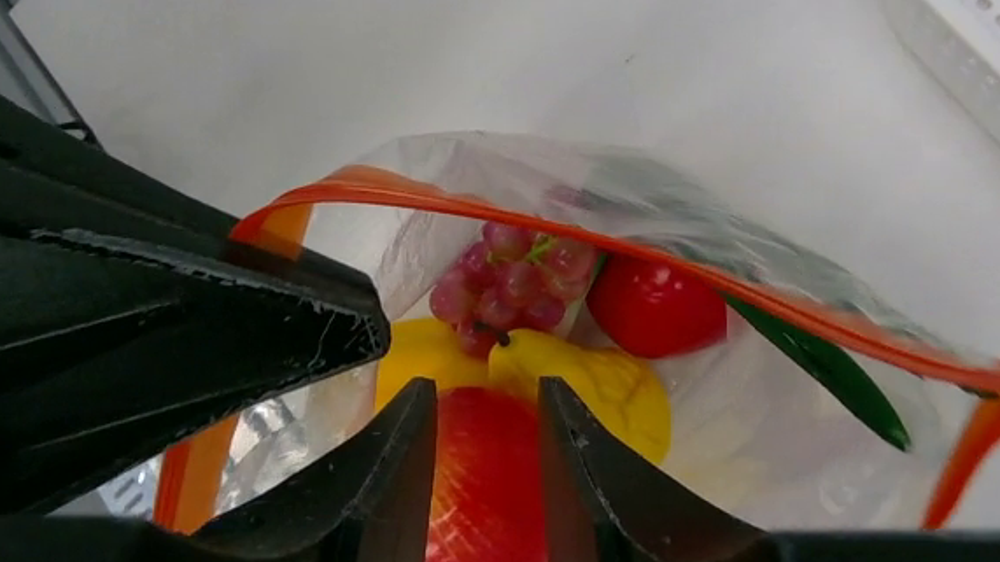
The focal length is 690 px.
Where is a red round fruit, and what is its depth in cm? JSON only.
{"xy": [655, 309], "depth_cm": 28.2}
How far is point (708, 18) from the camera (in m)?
0.35
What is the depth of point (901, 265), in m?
0.32
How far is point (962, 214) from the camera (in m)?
0.32
